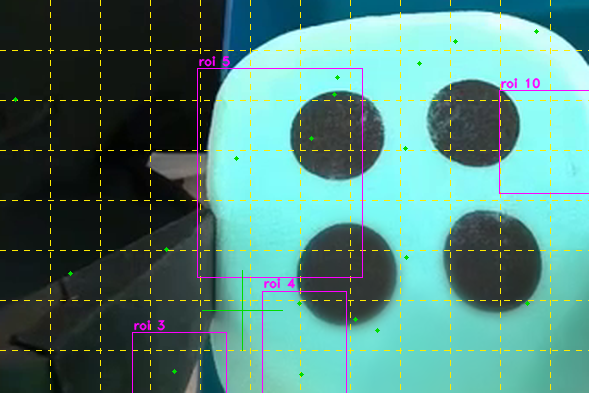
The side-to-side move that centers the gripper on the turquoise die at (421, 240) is 0.003 m left.
